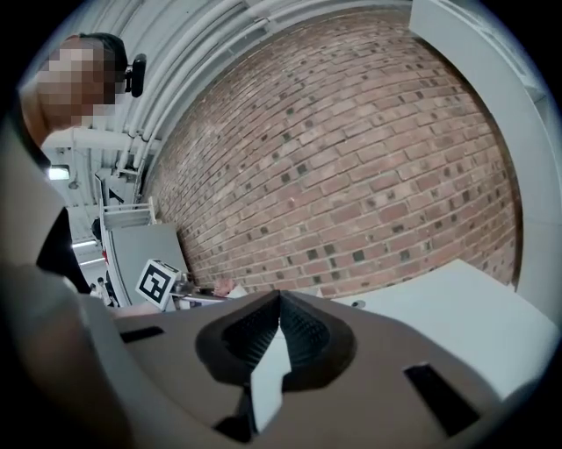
Prompt: How much distance separates the camera from point (350,295) (millimeters)? Format: JSON
Response: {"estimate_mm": 493}

Prompt: What distance is point (275,182) from the camera at (millimeters)? Format: JSON
Response: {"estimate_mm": 576}

Prompt: Let me know the depth of point (241,292). Report lengths in millimeters. Format: JSON
Response: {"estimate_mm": 218}

